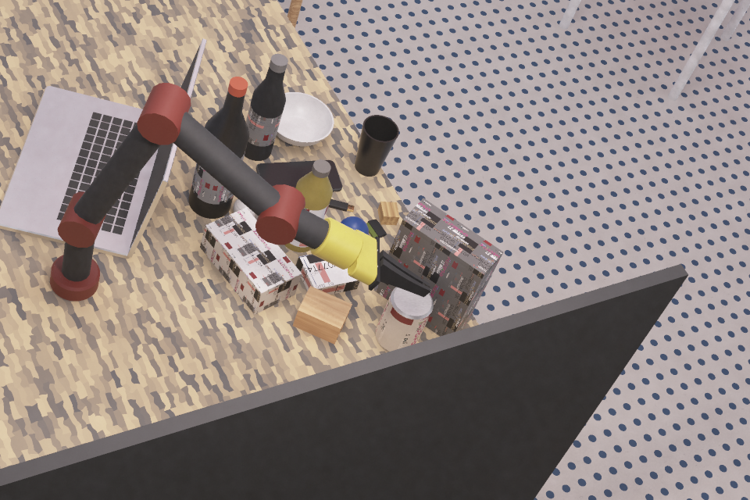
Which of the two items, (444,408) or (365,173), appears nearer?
(444,408)

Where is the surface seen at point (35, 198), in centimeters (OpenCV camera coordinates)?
(-57.8, -8.7, 237.3)

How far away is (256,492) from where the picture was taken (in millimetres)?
1847

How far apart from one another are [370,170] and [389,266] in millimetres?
536

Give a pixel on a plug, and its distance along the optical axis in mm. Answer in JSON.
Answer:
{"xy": [341, 205], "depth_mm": 2541}

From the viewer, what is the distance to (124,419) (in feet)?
7.100

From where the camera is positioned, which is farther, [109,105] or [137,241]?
[109,105]

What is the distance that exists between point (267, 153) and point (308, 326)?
389 mm

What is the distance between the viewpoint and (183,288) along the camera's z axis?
7.703 ft

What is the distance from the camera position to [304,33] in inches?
148.94

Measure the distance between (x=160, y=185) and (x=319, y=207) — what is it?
297 millimetres

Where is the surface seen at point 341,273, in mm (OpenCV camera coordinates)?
(-58, 41, 2416)

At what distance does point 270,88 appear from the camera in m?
2.446

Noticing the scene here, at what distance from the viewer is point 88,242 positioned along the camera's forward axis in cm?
216.2

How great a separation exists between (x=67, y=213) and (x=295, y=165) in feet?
1.795

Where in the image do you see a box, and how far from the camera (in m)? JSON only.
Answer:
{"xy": [250, 261], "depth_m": 2.340}

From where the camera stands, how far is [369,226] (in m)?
2.532

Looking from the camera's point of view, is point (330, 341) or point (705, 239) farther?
point (705, 239)

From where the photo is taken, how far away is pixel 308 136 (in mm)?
2637
